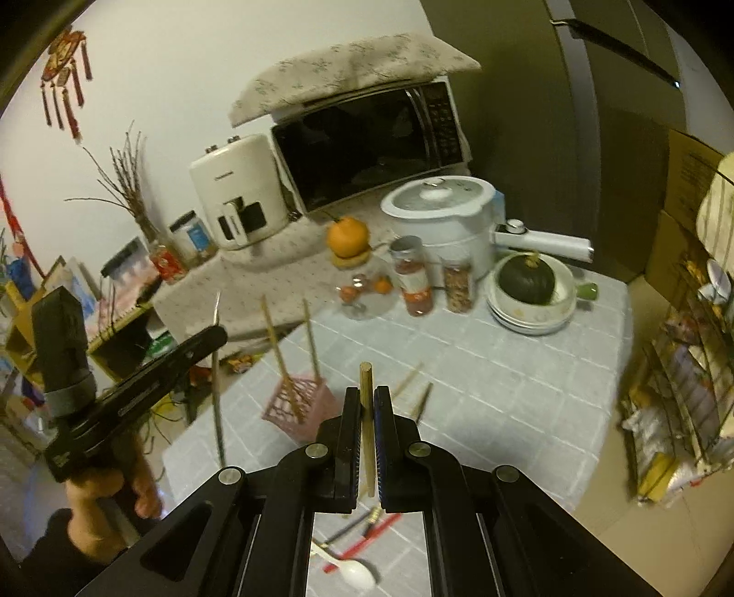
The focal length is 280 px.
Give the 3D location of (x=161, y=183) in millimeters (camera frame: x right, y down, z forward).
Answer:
(-730, -489, 705)

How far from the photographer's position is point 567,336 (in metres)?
0.391

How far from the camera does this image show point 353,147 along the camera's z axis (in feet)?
1.829

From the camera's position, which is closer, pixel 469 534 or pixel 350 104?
pixel 469 534

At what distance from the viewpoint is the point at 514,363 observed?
0.396m

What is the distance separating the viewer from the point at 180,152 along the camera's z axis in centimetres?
66.7

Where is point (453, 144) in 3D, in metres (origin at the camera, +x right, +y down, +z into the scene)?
(0.218, -0.455, 0.595)

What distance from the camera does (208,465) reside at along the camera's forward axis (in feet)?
1.342

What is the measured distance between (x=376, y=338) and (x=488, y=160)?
72.4 centimetres

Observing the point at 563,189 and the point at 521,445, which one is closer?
the point at 521,445

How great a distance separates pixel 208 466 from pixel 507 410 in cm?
50.8

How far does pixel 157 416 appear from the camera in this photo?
0.889m

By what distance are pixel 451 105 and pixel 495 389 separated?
0.652 meters

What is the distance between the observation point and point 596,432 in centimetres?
26.8

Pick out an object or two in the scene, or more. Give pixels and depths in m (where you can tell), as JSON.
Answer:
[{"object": "white spoon", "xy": [353, 571]}, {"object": "pink holder", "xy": [303, 402], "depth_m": 0.382}]

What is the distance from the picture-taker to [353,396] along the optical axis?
113 millimetres

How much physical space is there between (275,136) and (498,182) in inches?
27.32

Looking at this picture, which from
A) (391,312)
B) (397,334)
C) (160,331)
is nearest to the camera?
(397,334)
